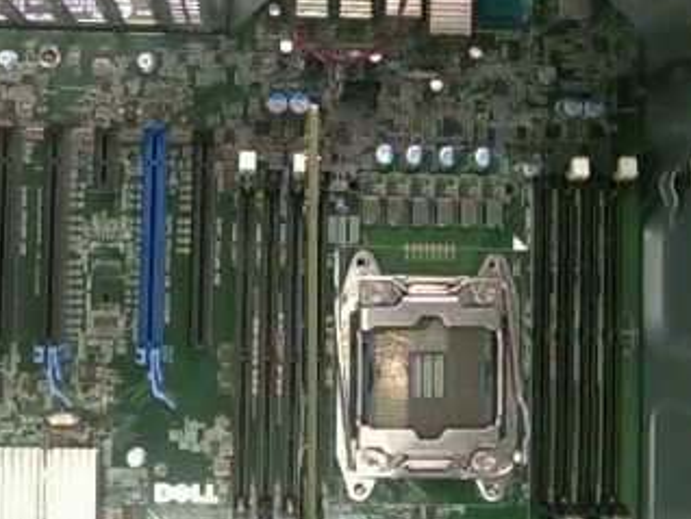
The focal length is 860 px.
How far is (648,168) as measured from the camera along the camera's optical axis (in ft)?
1.230

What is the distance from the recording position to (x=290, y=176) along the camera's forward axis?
356mm

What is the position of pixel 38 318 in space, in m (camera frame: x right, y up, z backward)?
(-0.128, -0.024, -0.347)

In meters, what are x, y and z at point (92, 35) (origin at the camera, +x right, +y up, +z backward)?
(-0.107, 0.095, -0.351)

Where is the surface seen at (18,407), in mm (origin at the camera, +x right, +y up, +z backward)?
(-136, -61, -345)

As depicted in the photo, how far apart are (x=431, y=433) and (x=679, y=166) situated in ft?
0.480

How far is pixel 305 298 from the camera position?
14.26 inches

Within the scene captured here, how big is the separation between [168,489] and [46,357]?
7.5 centimetres

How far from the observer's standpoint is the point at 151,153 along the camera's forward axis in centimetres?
34.4

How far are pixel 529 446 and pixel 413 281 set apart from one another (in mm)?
85

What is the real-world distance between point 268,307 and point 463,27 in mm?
137

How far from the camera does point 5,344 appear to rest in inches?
13.59

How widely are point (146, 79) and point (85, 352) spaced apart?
0.118 metres

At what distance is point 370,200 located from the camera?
1.179 feet

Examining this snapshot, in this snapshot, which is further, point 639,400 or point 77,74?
point 639,400

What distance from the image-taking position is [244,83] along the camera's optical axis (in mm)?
358

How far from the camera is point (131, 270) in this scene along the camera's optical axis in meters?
0.352

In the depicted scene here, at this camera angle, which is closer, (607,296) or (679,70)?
(679,70)

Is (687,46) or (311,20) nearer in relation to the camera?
(687,46)

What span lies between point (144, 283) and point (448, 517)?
16.0 cm

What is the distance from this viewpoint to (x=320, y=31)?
0.360 meters
